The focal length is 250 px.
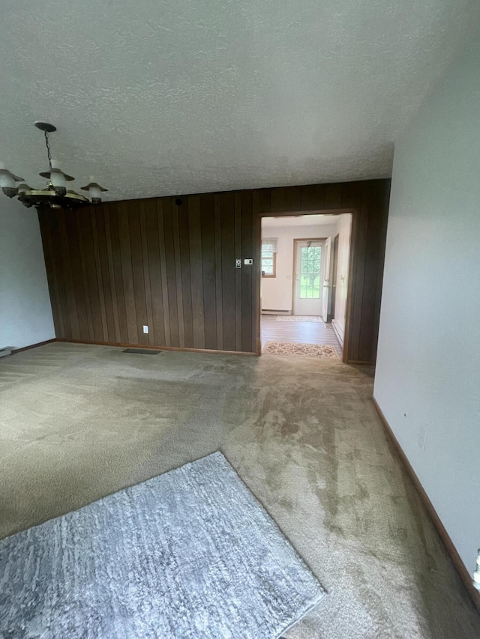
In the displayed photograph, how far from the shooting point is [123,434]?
2.05 m

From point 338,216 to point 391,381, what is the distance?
169 inches

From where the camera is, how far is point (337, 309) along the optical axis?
541 centimetres

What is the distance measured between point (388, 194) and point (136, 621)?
4062 mm

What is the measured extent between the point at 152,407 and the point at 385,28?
2947mm

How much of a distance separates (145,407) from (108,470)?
0.79 m

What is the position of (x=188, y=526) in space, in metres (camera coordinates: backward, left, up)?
(-1.29, 0.26, -1.06)

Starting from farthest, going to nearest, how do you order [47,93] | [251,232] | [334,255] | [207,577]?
[334,255] > [251,232] > [47,93] > [207,577]

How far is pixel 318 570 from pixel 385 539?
386mm

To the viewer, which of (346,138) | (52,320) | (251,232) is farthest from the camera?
(52,320)

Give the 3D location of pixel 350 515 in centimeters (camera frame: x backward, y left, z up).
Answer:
(-135, -59, -105)

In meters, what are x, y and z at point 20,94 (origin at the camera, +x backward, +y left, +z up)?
(-1.54, 1.34, 1.37)

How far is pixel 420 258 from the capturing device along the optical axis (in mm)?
1586

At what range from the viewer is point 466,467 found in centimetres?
109

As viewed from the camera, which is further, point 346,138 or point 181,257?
point 181,257

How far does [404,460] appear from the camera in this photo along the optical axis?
1699 mm

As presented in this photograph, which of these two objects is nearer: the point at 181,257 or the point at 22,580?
the point at 22,580

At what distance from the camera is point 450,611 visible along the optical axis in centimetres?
97

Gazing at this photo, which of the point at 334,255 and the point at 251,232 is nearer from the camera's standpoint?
the point at 251,232

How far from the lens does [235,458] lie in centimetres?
178

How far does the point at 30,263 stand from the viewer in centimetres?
431

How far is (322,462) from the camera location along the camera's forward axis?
1727 mm

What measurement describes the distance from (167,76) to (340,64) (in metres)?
0.95
